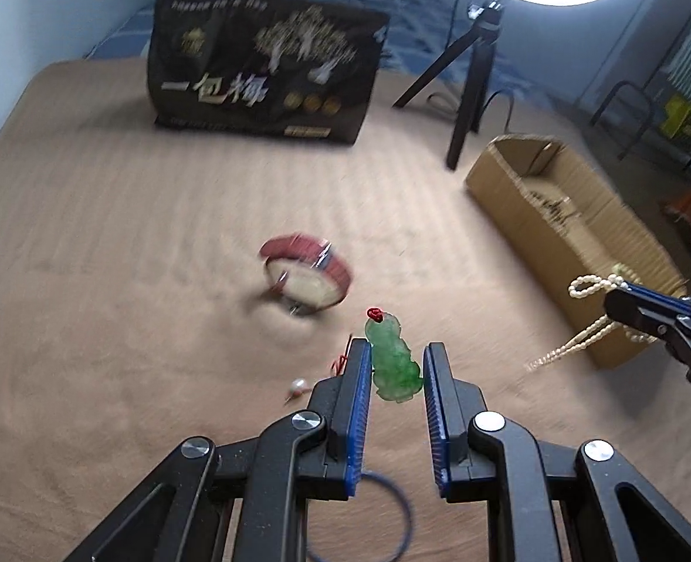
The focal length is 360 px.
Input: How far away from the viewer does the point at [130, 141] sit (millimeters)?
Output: 308 millimeters or so.
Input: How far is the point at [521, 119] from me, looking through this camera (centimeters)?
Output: Looks like 52.8 centimeters.
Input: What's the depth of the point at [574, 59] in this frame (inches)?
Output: The point at [574, 59] sits about 56.1 inches away.
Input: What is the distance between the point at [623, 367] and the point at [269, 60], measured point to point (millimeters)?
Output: Estimated: 466 millimeters.
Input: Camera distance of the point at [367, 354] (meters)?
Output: That's 0.108 meters.
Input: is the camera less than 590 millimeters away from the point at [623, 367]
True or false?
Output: True.
